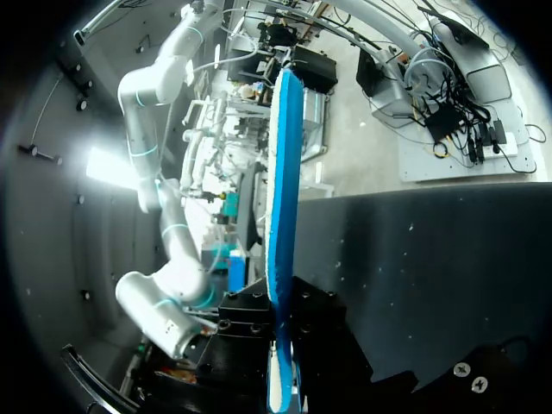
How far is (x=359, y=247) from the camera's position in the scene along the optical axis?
233mm

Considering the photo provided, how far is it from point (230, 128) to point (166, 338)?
159.37 inches

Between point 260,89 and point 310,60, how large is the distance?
751 mm

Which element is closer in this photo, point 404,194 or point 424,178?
point 404,194

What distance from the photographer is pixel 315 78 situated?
1.59 m

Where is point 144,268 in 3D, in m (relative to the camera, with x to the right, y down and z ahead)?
(-3.968, 1.637, 4.003)

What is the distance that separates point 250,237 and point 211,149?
1.38 metres

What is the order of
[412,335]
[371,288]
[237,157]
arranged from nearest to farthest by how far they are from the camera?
[412,335] → [371,288] → [237,157]

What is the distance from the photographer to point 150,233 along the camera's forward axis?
4355mm

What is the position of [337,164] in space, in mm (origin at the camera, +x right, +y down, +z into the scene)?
(512, -435, 1565)

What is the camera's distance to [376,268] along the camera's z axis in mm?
196

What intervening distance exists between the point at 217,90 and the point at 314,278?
5.95m

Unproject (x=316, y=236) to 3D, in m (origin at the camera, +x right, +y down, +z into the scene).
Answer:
(0.070, 0.048, 0.352)

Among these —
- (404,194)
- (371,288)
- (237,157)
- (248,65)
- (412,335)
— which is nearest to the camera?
(412,335)

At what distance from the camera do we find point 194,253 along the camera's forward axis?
0.36m

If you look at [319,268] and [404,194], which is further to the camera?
[319,268]

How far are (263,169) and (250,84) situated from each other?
140.5cm

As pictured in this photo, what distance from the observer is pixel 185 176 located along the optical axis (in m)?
1.29

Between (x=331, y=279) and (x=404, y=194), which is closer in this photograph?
(x=404, y=194)

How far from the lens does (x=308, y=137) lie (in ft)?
6.66

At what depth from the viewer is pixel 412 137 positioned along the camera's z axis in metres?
0.71

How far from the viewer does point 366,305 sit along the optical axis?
0.648 feet

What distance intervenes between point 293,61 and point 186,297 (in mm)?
2093
